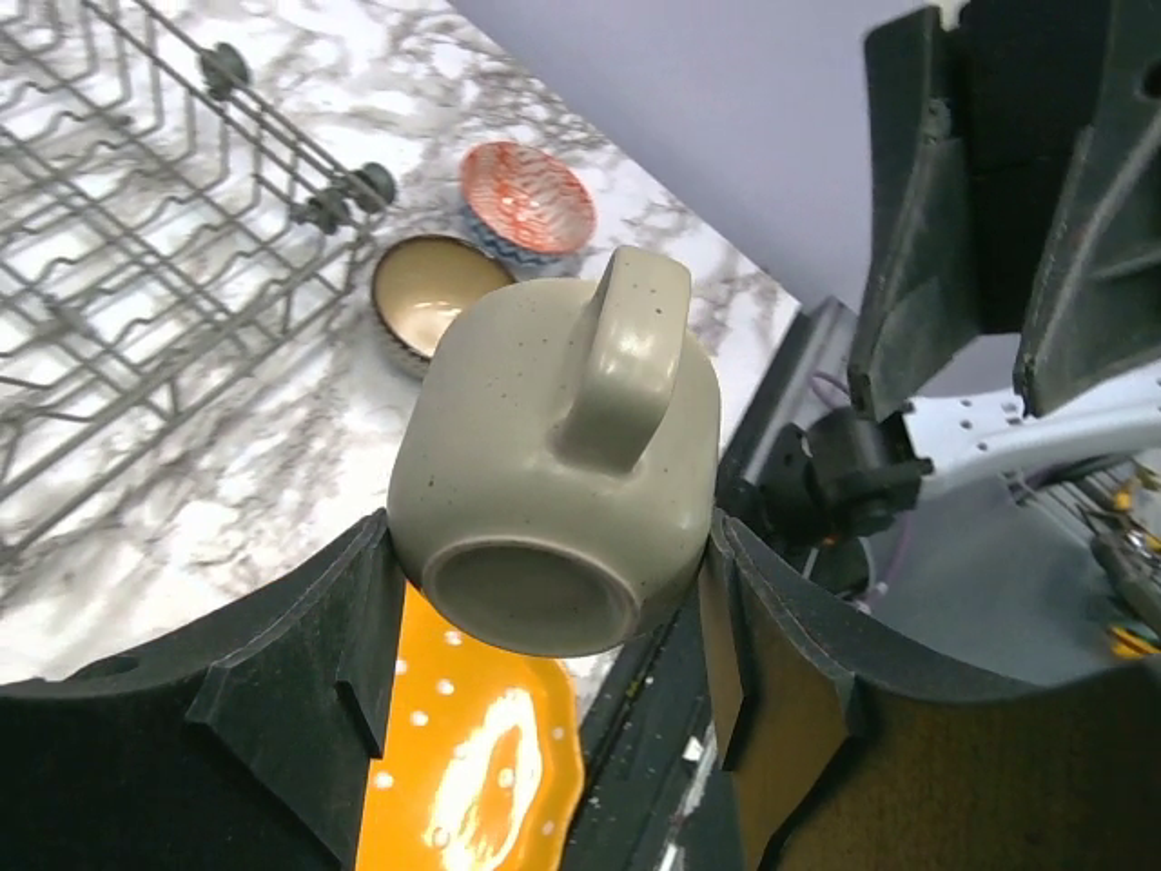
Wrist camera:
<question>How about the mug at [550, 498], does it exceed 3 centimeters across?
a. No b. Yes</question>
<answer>b</answer>
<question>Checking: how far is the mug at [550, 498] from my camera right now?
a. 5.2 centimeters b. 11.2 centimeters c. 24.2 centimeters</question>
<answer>b</answer>
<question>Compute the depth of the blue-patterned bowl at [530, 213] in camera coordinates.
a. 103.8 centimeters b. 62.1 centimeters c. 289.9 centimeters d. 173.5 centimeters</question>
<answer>b</answer>
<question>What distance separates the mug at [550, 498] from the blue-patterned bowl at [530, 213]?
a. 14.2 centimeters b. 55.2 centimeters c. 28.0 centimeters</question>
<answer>b</answer>
